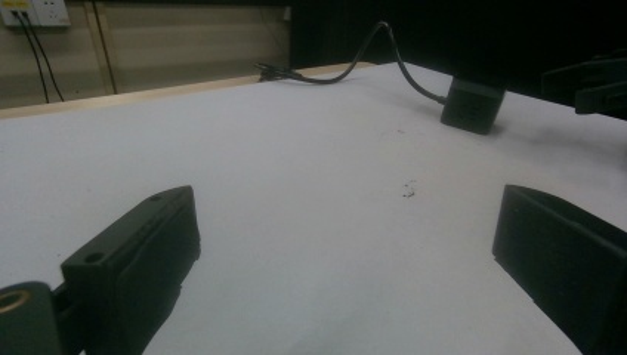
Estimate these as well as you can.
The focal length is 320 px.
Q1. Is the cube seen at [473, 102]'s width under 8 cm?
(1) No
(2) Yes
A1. (2) Yes

